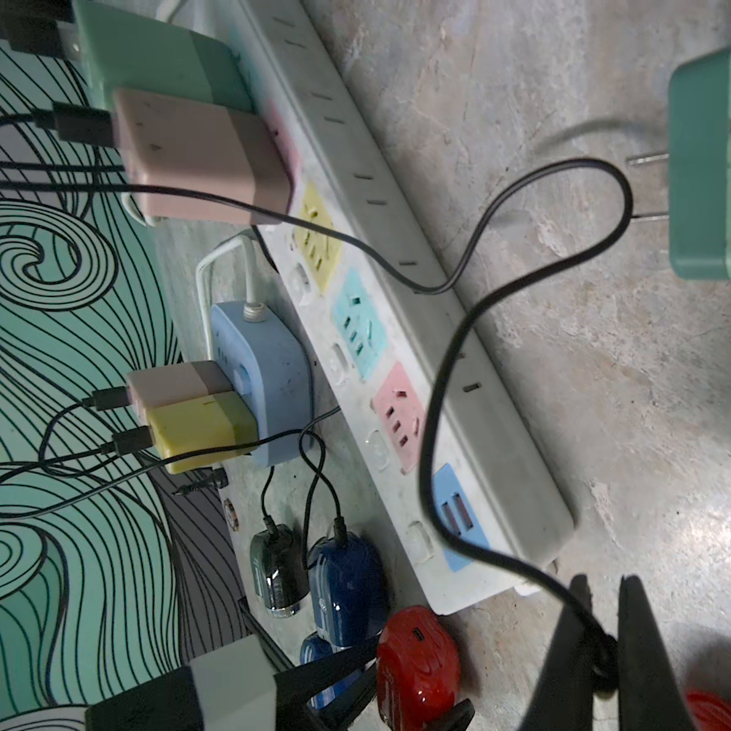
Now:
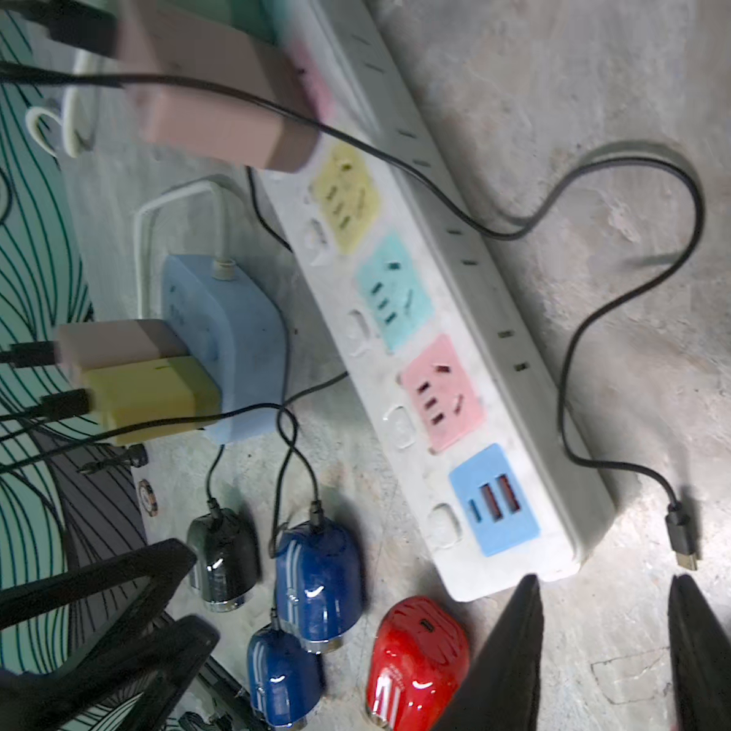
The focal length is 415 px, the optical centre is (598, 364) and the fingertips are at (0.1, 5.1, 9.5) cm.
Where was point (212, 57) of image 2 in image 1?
[192, 134]
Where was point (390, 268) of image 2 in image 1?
[354, 303]
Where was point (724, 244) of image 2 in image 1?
[640, 252]
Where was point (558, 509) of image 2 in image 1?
[502, 525]
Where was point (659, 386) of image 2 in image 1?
[599, 399]
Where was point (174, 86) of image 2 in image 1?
[154, 167]
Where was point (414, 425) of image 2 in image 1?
[387, 447]
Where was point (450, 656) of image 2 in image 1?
[435, 665]
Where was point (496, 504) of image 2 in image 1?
[455, 521]
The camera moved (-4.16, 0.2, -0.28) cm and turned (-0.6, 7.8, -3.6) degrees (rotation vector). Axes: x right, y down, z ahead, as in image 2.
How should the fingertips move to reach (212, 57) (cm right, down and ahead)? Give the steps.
In image 1: (192, 134)
Lens distortion: small
With the camera's turn undone = (192, 134) rotated by (0.6, -7.8, 3.6) degrees = (79, 59)
Shift in x = 79 - 212 = -133 px
Pixels from centre = 79 - 598 = -519 px
Depth = (focal length * move right - pixels from centre * move ahead) / shift = (415 * (-4.16) - (-519) * (-0.28)) / (-133) = (-1726.4 - 145.32) / (-133) = -1871.72 / (-133) = 14.1 cm
Right of the camera: about -13.2 cm
Down from the camera: about -9.8 cm
From the fingertips = (right, down, depth) - fingertips = (-13.2, -9.8, 14.1) - (0.1, 5.1, 9.5) = (-13.3, -14.9, 4.6) cm
Would the fingertips close on that exact spot? no
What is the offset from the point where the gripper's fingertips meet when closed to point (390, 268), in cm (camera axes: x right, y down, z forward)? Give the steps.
In image 1: (354, 303)
Lens distortion: small
With the camera's turn undone = (354, 303) rotated by (0.6, -7.8, 3.6) degrees = (275, 274)
Shift in x = 275 - 390 = -115 px
Pixels from centre = 275 - 598 = -323 px
Depth = (focal length * move right - pixels from centre * move ahead) / shift = (415 * (-4.16) - (-323) * (-0.28)) / (-115) = (-1726.4 - 90.44) / (-115) = -1816.84 / (-115) = 15.8 cm
Right of the camera: about -8.0 cm
Down from the camera: about -3.4 cm
From the fingertips = (right, down, depth) - fingertips = (-8.0, -3.4, 15.8) - (0.1, 5.1, 9.5) = (-8.1, -8.5, 6.3) cm
Would the fingertips close on that exact spot? no
